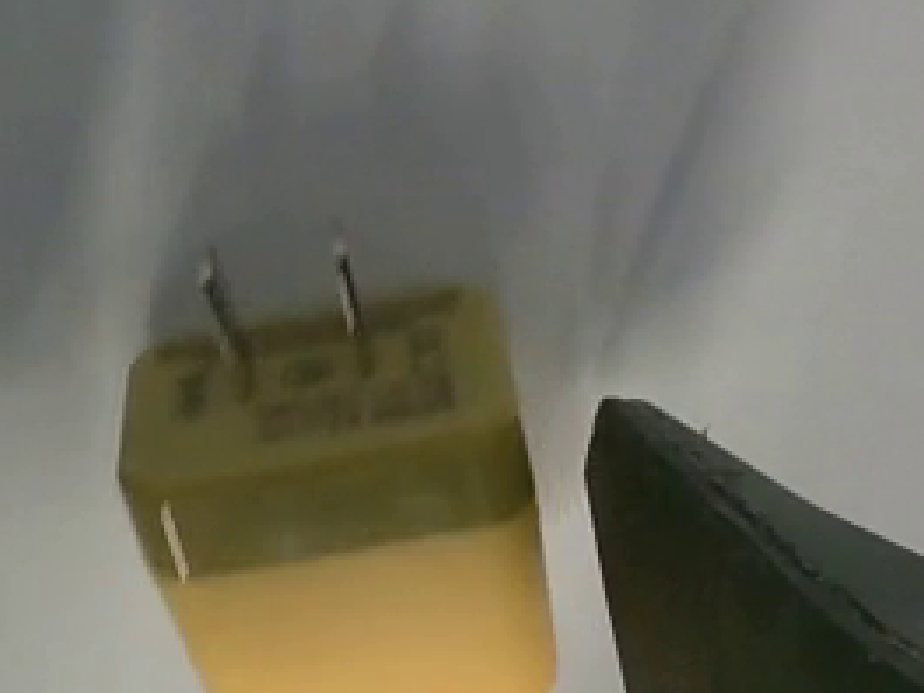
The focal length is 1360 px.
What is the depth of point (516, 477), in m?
0.131
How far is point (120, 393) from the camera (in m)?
0.175
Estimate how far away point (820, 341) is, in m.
0.174
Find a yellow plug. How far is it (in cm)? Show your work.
Position in the image: (327, 481)
Endpoints: (135, 522), (525, 456)
Size in the image = sqrt((525 - 135)^2 + (522 - 456)^2) = 396 px
Real size: about 3.9 cm
Distance = focal length * real size / size in the image = 1360 * 3.9 / 396 = 13.4 cm
